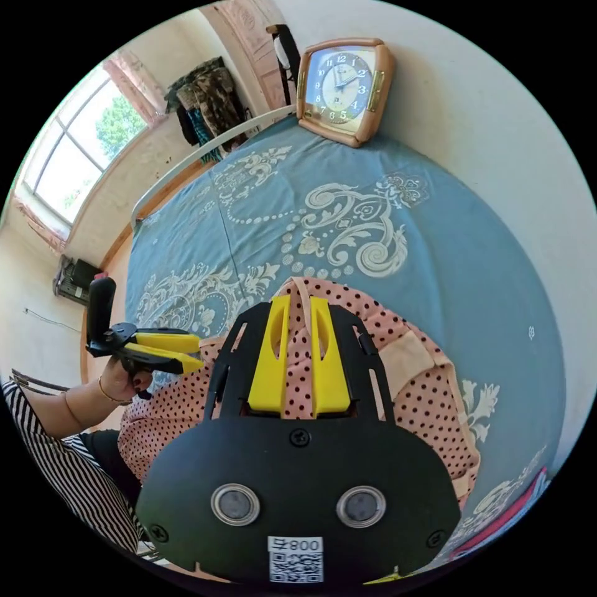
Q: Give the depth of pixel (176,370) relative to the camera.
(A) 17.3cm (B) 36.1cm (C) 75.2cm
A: (A)
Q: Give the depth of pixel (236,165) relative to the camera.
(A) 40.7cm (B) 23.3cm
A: (A)
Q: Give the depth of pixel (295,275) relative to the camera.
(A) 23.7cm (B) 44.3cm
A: (A)
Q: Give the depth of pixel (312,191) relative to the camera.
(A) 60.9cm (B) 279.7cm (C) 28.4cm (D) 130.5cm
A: (C)
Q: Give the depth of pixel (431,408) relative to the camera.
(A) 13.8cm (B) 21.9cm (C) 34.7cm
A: (A)
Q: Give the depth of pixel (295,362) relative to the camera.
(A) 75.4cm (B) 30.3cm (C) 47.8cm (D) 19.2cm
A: (D)
